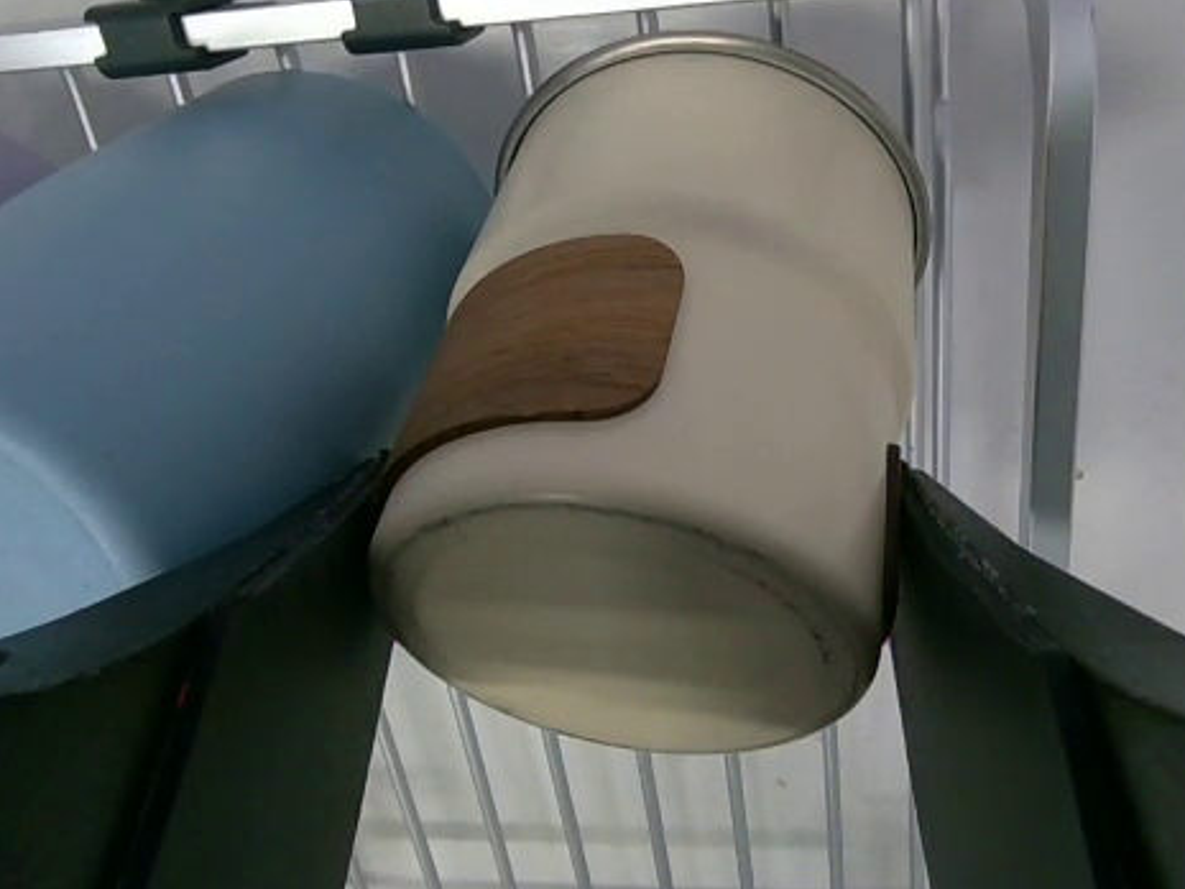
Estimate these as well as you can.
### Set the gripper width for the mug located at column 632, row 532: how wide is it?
5.8 centimeters

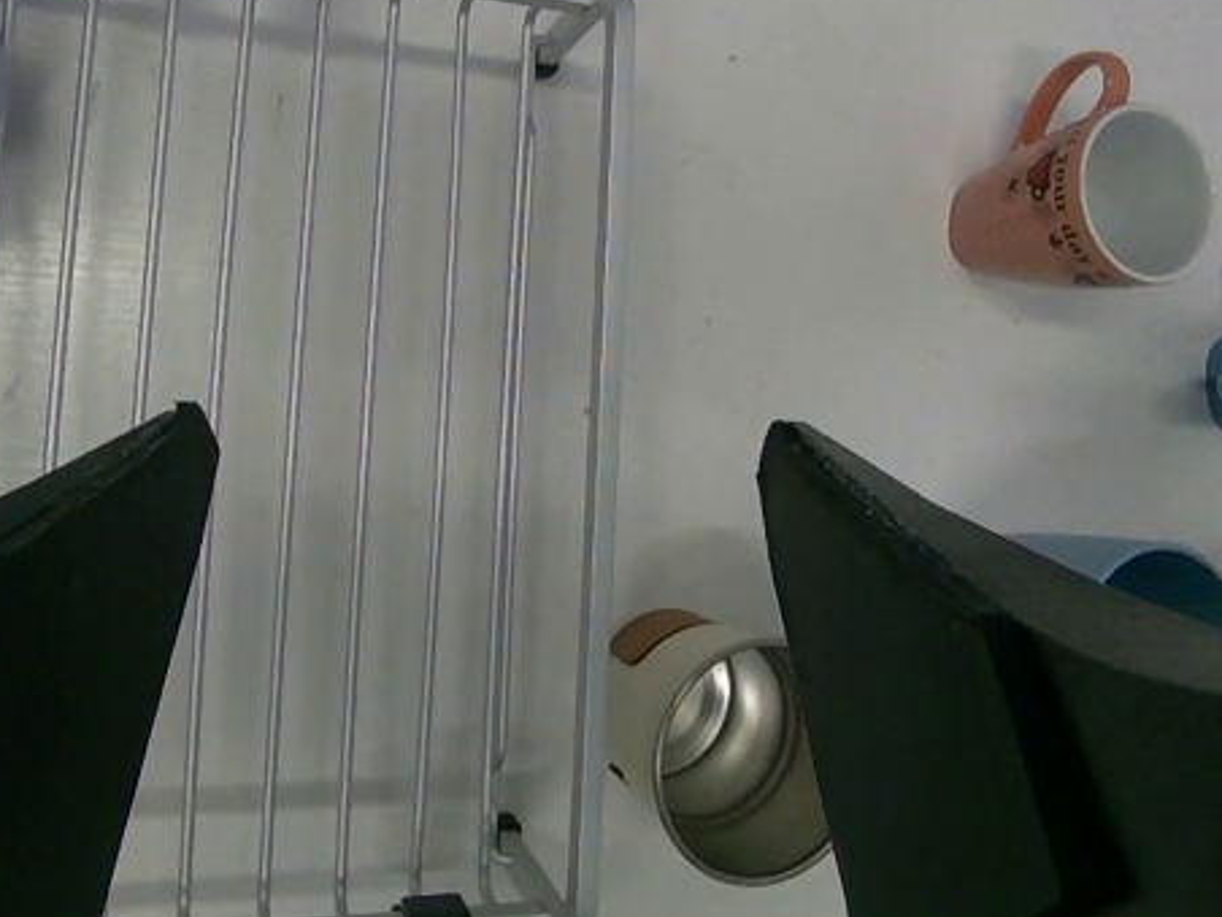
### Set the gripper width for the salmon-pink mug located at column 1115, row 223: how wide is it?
7.8 centimeters

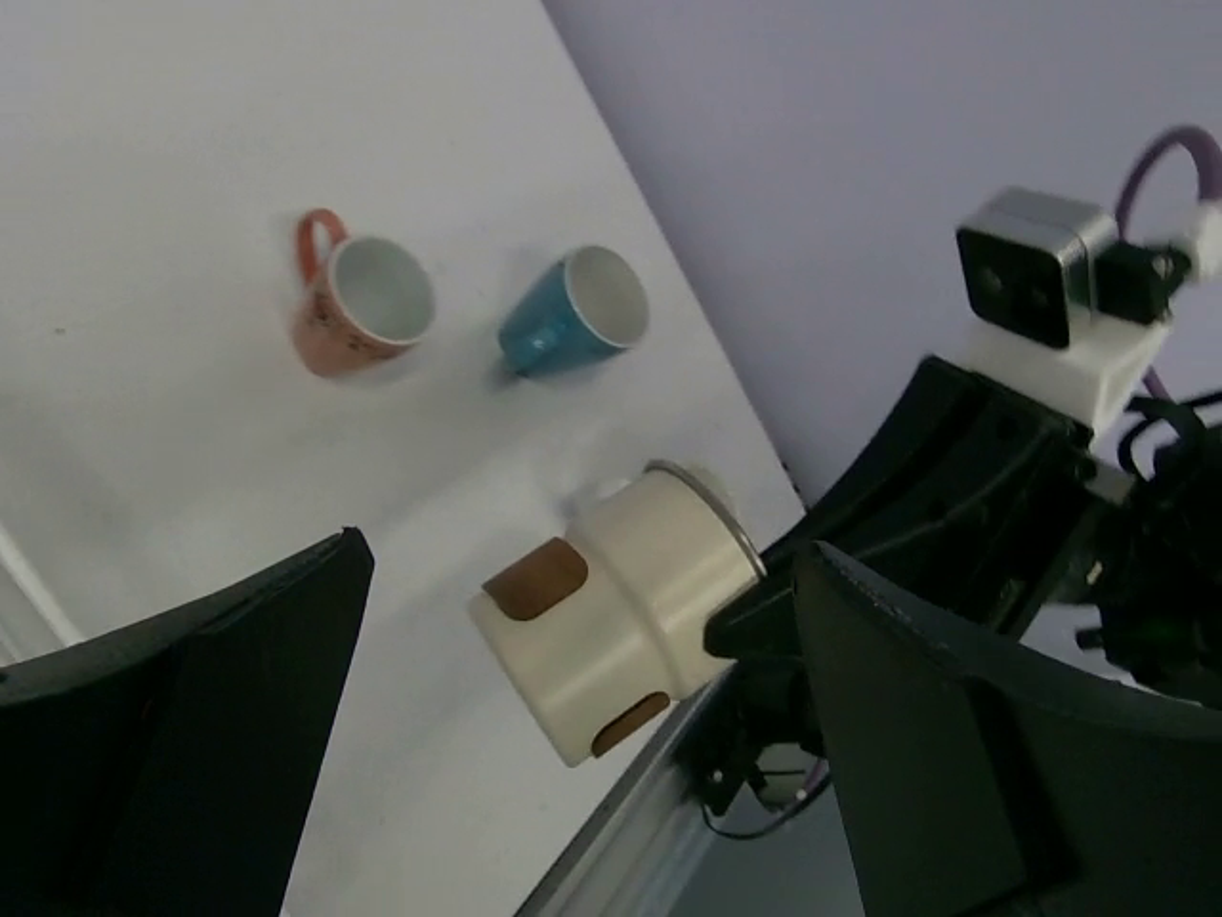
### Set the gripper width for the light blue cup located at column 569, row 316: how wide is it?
7.1 centimeters

